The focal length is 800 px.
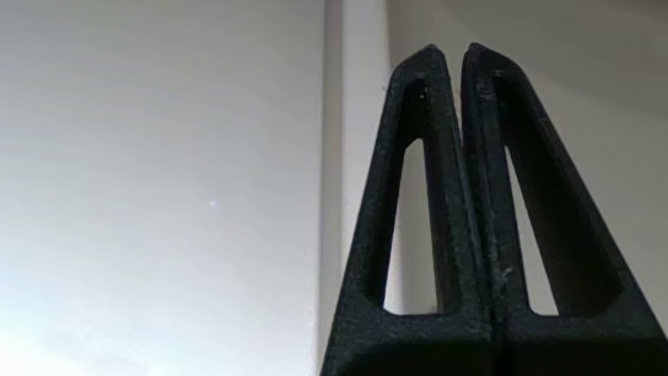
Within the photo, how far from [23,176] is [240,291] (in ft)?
0.316

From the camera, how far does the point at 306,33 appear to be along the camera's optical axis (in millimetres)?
351

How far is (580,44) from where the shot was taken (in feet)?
1.394

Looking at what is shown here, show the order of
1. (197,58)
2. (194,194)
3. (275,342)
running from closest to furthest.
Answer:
(275,342)
(194,194)
(197,58)

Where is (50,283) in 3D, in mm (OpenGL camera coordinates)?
(-95, -31, -278)

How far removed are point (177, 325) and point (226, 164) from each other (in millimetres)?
67

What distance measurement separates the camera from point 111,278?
0.918 ft

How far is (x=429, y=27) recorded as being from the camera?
0.353 meters

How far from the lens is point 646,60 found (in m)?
0.429

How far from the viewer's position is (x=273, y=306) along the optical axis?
27.3cm

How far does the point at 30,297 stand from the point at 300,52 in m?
0.145

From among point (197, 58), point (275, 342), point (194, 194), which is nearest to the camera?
point (275, 342)

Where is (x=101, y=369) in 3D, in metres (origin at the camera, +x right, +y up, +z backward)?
(-0.072, -0.056, -0.260)

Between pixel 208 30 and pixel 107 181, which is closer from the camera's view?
pixel 107 181

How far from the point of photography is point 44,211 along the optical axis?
29.5 cm

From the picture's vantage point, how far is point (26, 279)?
279 mm

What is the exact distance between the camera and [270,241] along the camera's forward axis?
0.289m

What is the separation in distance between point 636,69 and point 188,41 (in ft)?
0.793

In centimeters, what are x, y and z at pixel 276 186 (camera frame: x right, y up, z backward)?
(-2.1, 0.1, -30.3)

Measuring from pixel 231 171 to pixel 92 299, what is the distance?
67mm

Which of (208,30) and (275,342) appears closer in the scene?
(275,342)

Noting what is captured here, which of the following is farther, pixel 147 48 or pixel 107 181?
pixel 147 48

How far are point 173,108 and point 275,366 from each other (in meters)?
0.118
